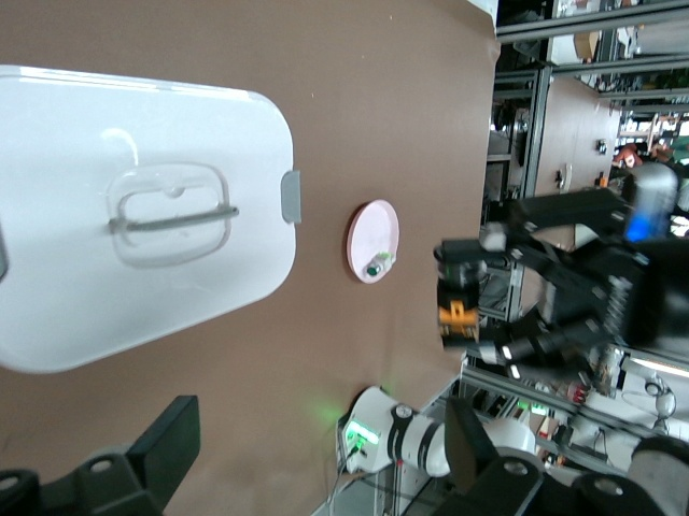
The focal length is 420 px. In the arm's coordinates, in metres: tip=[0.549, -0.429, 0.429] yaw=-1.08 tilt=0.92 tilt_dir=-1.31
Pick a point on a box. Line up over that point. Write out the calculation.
Box: pixel (128, 204)
Going straight down, the gripper lands at: (61, 287)
Offset right in the picture: about 0.062 m
Offset up in the picture: about 0.060 m
Picture right, in the arm's axes = (cos(yaw), sin(yaw)) = (cos(-1.08), sin(-1.08)) = (0.471, -0.882)
Picture up, in the arm's axes = (-sin(yaw), cos(yaw)) = (0.882, 0.471)
Move = offset right * picture right + offset up * picture up = 0.062 * (0.471, -0.882) + 0.060 * (0.882, 0.471) = (0.082, -0.026) m
New position = tip + move = (0.549, -0.429) + (0.082, -0.026) = (0.631, -0.455) m
Length of the move = sqrt(0.082^2 + (-0.026)^2) = 0.086 m
Lined up before moving (within 0.02 m)? 0.086 >= 0.02, so no
